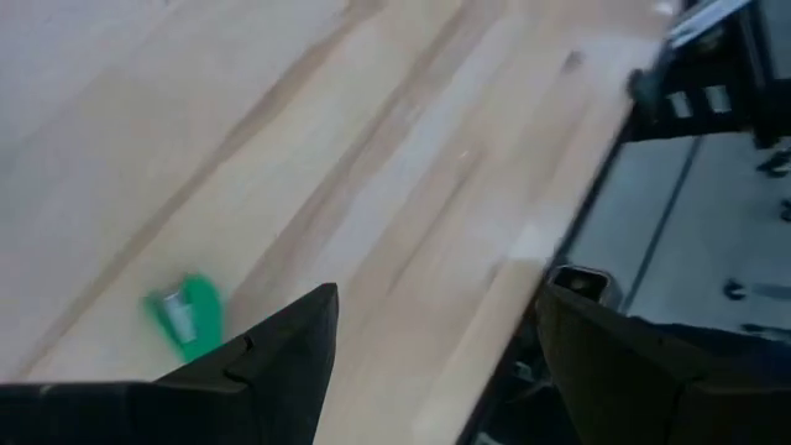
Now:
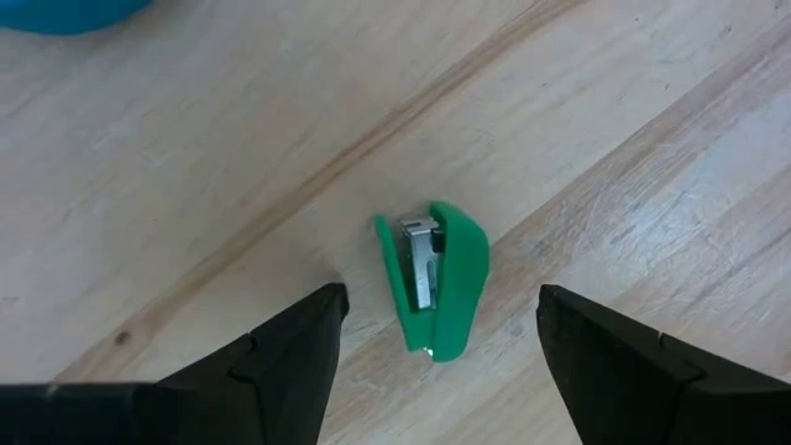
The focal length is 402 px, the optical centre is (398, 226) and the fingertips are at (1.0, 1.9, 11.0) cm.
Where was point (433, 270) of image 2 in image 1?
[190, 315]
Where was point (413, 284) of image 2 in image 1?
[175, 329]
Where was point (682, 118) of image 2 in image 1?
[330, 187]
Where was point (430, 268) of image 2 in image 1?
[189, 314]
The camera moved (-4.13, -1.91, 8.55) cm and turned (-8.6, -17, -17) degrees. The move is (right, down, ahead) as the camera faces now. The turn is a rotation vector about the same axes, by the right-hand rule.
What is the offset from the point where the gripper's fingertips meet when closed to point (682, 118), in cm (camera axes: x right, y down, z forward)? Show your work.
Same point in image 1: (330, 187)
Lens distortion: small
Corrected for the turn = (330, 187) rotated by (8.6, 17, 17) degrees = (472, 124)
Disparity in x = 472 - 682 = -210 px
Pixels from centre = 472 - 398 = 74 px
Depth = (focal length × move right - pixels from centre × move ahead) / disparity = (402 × (-4.13) - 74 × 8.55) / (-210) = (-1660.26 - 632.7) / (-210) = -2292.96 / (-210) = 10.9 cm
Right of the camera = (x - centre x) × depth / focal length = (682 - 398) × 10.9 / 402 = 7.7 cm
Down from the camera = (y - centre y) × depth / focal length = (118 - 226) × 10.9 / 402 = -2.9 cm
Offset = (right, down, depth) - fingertips = (7.7, -2.9, 10.9) - (1.0, 1.9, 11.0) = (6.7, -4.8, -0.1) cm
Is that point where the fingertips would close? no
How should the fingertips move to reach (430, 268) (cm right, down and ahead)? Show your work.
Same point in image 1: (189, 314)
Lens distortion: small
Corrected for the turn = (189, 314) rotated by (8.6, 17, 17) degrees = (318, 206)
Disparity in x = 318 - 430 = -112 px
Pixels from centre = 318 - 398 = -80 px
Depth = (focal length × move right - pixels from centre × move ahead) / disparity = (402 × (-4.13) - (-80) × 8.55) / (-112) = (-1660.26 - (-684)) / (-112) = -976.26 / (-112) = 8.7 cm
Right of the camera = (x - centre x) × depth / focal length = (430 - 398) × 8.7 / 402 = 0.7 cm
Down from the camera = (y - centre y) × depth / focal length = (268 - 226) × 8.7 / 402 = 0.9 cm
Offset = (right, down, depth) - fingertips = (0.7, 0.9, 8.7) - (1.0, 1.9, 11.0) = (-0.3, -1.0, -2.3) cm
Is that point where the fingertips would close? maybe
